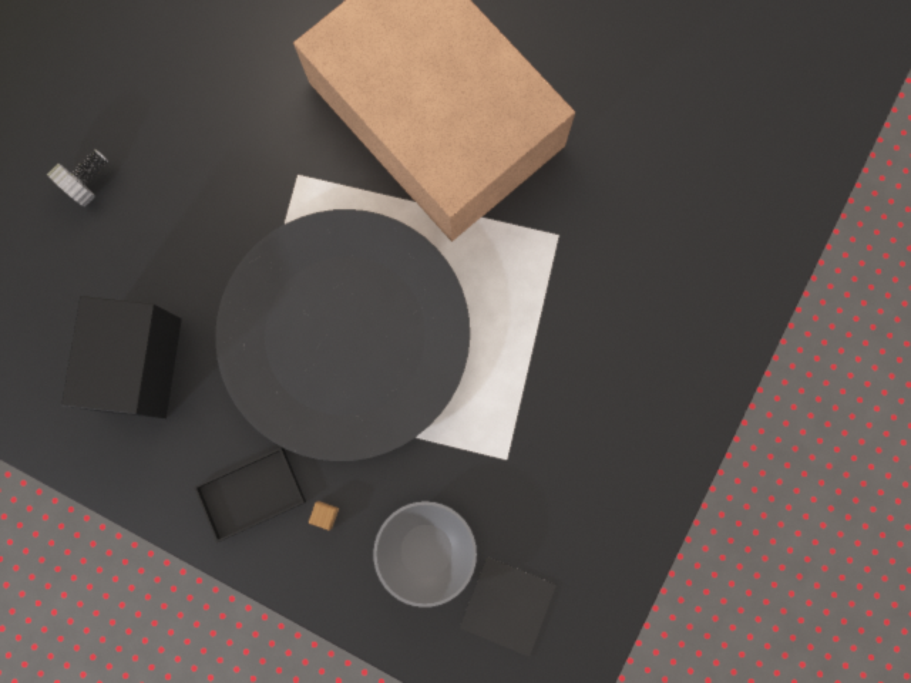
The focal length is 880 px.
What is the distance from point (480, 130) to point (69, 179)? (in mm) 423 mm
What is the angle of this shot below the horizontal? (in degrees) 82°
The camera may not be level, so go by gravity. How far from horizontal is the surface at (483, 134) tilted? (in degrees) 0°
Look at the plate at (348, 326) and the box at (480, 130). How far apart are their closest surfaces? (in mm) 19 mm
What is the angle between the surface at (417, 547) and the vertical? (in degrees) 90°
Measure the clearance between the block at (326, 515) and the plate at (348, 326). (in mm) 42 mm
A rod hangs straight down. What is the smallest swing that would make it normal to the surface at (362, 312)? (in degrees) 0°
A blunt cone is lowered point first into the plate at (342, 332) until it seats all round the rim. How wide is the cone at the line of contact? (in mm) 259 mm
